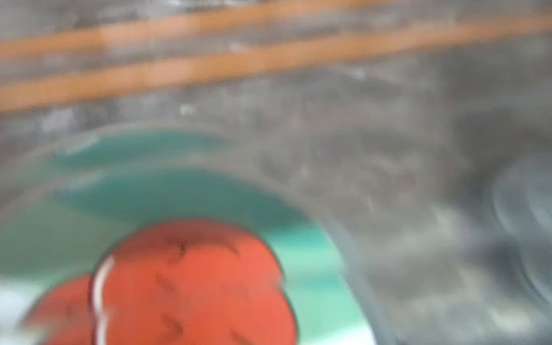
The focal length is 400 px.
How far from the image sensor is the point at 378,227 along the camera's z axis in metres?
0.206

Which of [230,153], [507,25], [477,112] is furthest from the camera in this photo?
[507,25]

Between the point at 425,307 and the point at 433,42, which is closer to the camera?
the point at 425,307

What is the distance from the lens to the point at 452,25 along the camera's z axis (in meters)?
0.256

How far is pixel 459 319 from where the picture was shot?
202 millimetres

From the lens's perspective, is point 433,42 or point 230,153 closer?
point 230,153

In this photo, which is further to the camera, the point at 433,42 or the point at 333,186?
the point at 433,42

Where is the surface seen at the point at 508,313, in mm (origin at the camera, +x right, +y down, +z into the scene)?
(88, 50, 209)

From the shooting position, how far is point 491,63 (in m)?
0.252

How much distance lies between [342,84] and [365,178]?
48 mm

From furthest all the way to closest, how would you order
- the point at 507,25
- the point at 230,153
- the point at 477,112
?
1. the point at 507,25
2. the point at 477,112
3. the point at 230,153

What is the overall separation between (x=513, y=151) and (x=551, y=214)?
0.029 metres

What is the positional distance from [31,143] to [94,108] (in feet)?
0.115

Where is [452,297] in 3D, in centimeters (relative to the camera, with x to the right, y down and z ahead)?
(6.7, 4.5, 20.5)

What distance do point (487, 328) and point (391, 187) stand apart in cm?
5.9

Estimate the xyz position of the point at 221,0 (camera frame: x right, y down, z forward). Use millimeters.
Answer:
(-31, -94, 227)

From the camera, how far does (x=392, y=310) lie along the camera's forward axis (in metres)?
0.196

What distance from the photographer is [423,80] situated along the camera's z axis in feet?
0.782

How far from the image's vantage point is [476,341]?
7.93 inches

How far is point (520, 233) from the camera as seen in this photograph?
0.222 m

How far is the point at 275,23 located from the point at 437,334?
152mm

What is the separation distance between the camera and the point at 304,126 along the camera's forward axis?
213 millimetres

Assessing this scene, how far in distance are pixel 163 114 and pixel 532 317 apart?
0.172 metres
